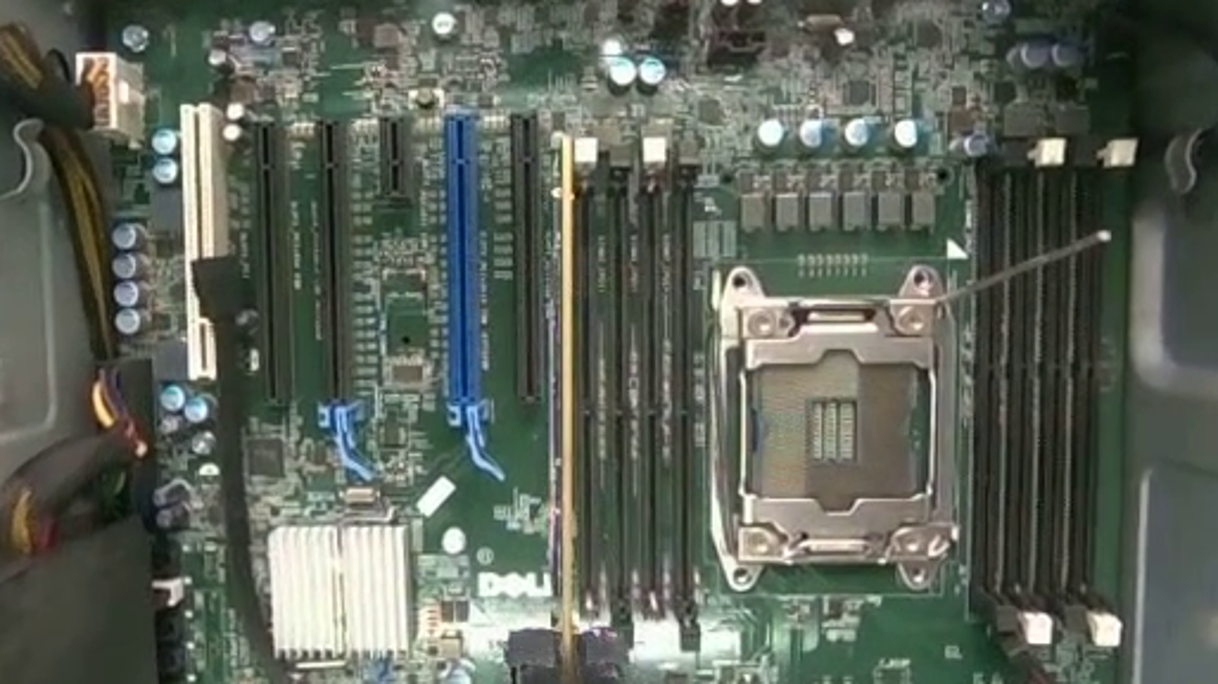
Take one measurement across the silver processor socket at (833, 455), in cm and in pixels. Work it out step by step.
Physical size ≈ 8.2 cm
Opposite edges: (831, 301), (835, 562)
Size in the image = sqrt((835 - 831)^2 + (562 - 301)^2) = 261 px
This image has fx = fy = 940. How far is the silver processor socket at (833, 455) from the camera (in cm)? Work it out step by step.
Distance from the camera = focal length * physical size / size in the image = 940 * 8.2 / 261 = 29.5 cm
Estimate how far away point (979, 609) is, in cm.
29.1
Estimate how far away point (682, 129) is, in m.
0.29
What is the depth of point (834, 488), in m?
0.29
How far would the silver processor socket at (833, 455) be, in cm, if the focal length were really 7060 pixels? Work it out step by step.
Distance from the camera = focal length * physical size / size in the image = 7060 * 8.2 / 261 = 221.8 cm
